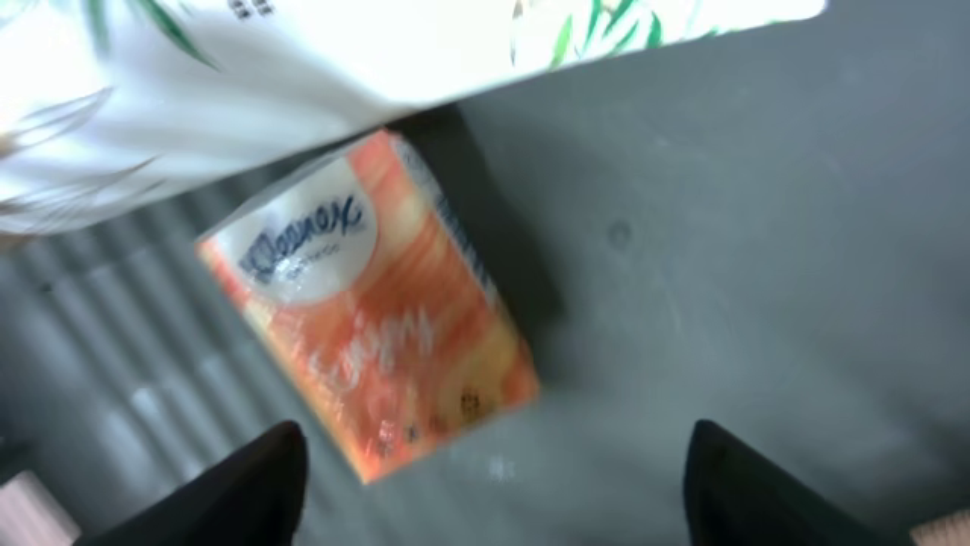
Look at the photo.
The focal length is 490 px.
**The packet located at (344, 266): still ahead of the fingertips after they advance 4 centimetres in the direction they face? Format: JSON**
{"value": false}

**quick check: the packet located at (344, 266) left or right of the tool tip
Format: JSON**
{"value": "left"}

